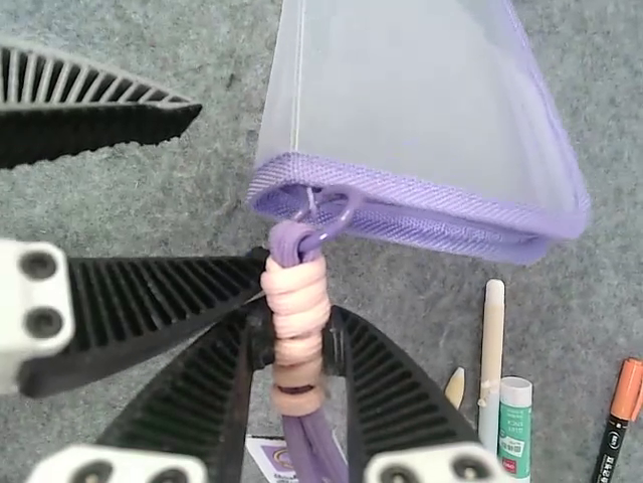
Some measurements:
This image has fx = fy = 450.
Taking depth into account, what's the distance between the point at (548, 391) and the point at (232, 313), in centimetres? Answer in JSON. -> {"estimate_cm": 26.1}
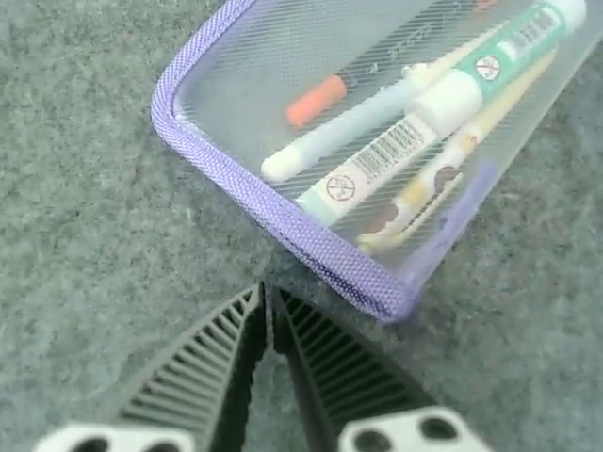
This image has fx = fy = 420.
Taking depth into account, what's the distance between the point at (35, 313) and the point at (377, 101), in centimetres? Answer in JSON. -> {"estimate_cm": 15.3}
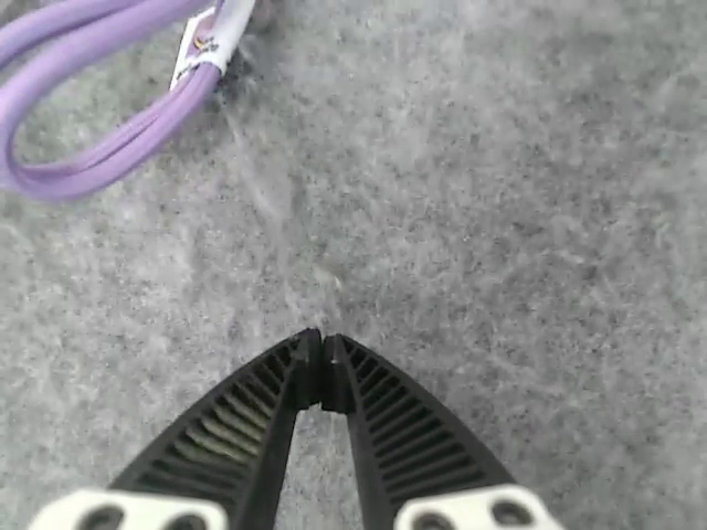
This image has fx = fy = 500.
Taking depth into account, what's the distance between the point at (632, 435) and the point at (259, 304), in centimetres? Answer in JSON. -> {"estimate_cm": 10.6}
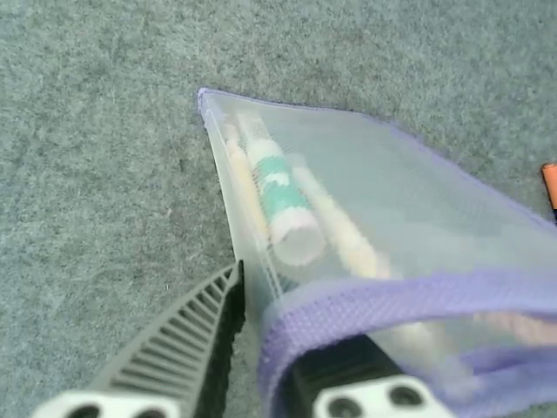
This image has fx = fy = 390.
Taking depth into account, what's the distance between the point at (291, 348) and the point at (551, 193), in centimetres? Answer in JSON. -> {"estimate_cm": 36.4}
